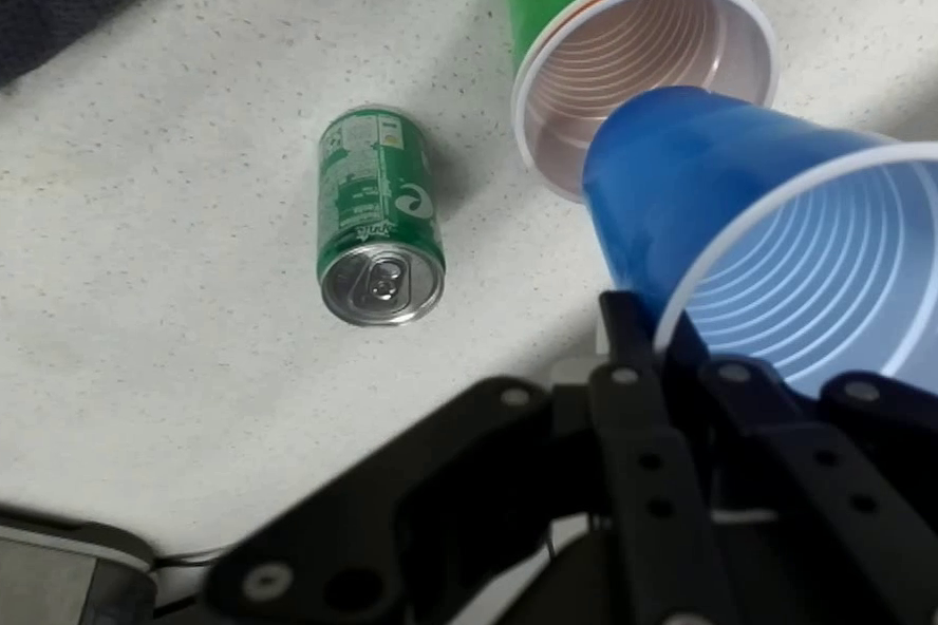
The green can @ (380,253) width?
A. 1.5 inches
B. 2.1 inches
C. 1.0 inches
B
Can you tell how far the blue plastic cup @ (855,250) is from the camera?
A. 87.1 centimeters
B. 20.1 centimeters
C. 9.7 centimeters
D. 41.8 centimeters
B
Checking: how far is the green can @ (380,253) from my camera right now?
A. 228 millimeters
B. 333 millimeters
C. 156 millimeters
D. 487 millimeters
B
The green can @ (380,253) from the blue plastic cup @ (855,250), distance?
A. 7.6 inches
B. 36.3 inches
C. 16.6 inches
A
